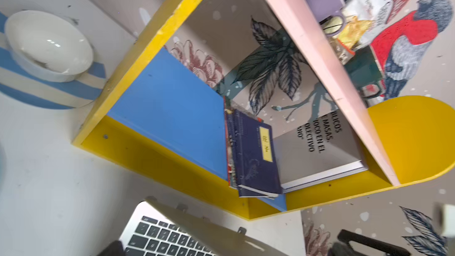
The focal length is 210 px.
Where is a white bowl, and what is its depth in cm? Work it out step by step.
Location: (51, 49)
Endpoints: (23, 68), (68, 22)
Size in pixels = sqrt((68 - 23)^2 + (68 - 22)^2) = 64 px
Real size: about 11.7 cm
Depth = focal length * real size / size in pixels = 210 * 11.7 / 64 = 38.4 cm
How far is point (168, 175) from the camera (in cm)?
50.2
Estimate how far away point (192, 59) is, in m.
0.692
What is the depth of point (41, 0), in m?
0.446
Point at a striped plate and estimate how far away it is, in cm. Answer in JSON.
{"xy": [1, 72], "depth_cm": 34.4}
